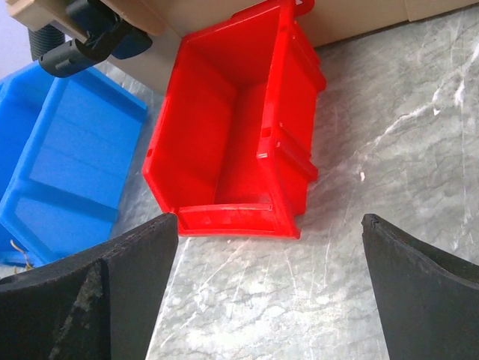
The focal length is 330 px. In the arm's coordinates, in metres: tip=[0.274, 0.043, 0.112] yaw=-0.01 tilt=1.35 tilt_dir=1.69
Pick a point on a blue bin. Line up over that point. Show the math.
Blue bin: pixel (49, 129)
Going straight down, the gripper lands at: (345, 261)
Offset right in the image ≈ -0.259 m
Offset up in the image ≈ 0.134 m
Image right, in the arm's axes = (cos(yaw), sin(yaw)) = (cos(-0.01), sin(-0.01)) = (1.000, -0.010)
Image up, in the arm's axes = (-sin(yaw), cos(yaw)) = (0.010, 1.000)
Move = offset right × image right + offset up × image up = -0.259 × (1.000, -0.010) + 0.134 × (0.010, 1.000) = (-0.258, 0.137) m
Goal = tip + move = (0.274, 0.043) + (-0.258, 0.137) = (0.016, 0.180) m
Distance to move = √((-0.258)² + 0.137²) = 0.292 m
Lined up before the move (within 0.02 m)? 0.292 ≥ 0.02, so no
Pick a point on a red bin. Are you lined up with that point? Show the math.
Red bin: pixel (229, 170)
Going straight down, the gripper lands at: (345, 261)
Offset right in the image ≈ -0.108 m
Offset up in the image ≈ 0.097 m
Image right, in the arm's axes = (cos(yaw), sin(yaw)) = (cos(-0.01), sin(-0.01)) = (1.000, -0.010)
Image up, in the arm's axes = (-sin(yaw), cos(yaw)) = (0.010, 1.000)
Move = offset right × image right + offset up × image up = -0.108 × (1.000, -0.010) + 0.097 × (0.010, 1.000) = (-0.107, 0.098) m
Goal = tip + move = (0.274, 0.043) + (-0.107, 0.098) = (0.167, 0.141) m
Distance to move = √((-0.107)² + 0.098²) = 0.145 m
Lined up (within 0.02 m)? 0.145 ≥ 0.02, so no
